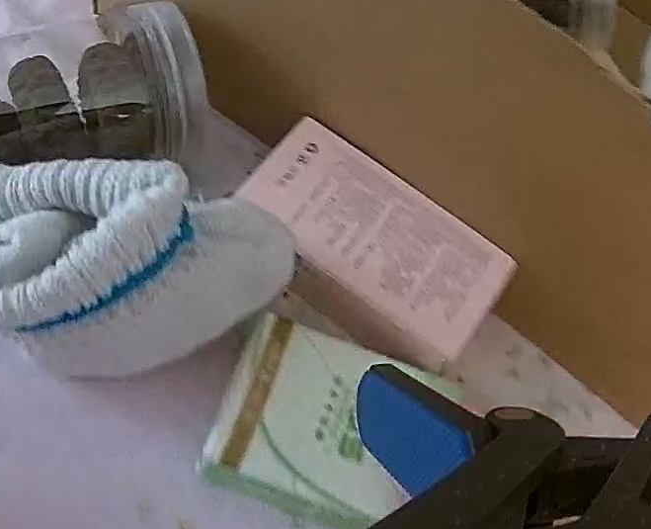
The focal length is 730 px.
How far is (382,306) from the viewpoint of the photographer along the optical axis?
0.202m

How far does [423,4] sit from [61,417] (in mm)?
145

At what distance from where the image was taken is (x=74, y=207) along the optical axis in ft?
0.552

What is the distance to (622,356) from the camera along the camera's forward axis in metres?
0.214

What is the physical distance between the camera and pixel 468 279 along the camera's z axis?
0.209 metres

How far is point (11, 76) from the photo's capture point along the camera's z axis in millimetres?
206

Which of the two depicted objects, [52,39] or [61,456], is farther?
[52,39]

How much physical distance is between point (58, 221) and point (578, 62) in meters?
0.126

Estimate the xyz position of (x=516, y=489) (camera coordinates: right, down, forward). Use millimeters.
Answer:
(23, 26, 81)

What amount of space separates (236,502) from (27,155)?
11.6cm

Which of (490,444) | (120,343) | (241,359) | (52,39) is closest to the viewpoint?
(490,444)

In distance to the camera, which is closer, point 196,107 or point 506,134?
point 506,134

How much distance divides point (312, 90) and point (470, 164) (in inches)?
2.10

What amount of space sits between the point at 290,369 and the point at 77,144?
0.295 feet

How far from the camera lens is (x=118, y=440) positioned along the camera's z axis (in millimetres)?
195

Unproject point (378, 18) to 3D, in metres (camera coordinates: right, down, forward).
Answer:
(0.016, -0.061, 0.181)

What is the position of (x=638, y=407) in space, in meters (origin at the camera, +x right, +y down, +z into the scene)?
(0.106, 0.048, 0.226)

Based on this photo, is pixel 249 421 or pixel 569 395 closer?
pixel 249 421

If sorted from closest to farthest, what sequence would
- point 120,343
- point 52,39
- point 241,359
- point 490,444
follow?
1. point 490,444
2. point 120,343
3. point 241,359
4. point 52,39

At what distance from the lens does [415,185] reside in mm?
219

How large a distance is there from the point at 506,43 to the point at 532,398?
11.7cm

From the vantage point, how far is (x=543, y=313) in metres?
0.224

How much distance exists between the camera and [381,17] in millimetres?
180
